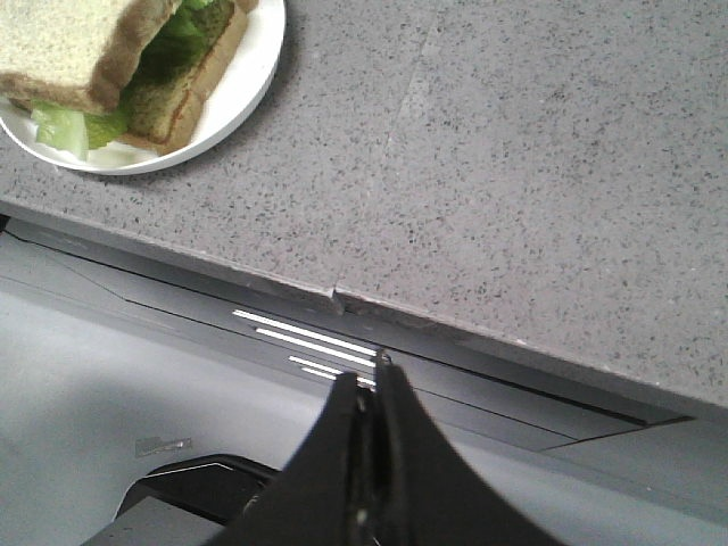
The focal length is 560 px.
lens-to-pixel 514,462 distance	1.13 metres.
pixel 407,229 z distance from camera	0.30 metres.
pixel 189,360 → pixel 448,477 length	1.31 metres.
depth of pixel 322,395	1.25 metres.
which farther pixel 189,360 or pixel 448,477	Pixel 189,360.
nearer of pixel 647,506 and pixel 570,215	Pixel 570,215.
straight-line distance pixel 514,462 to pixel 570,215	0.97 metres.
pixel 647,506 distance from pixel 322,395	0.68 metres.
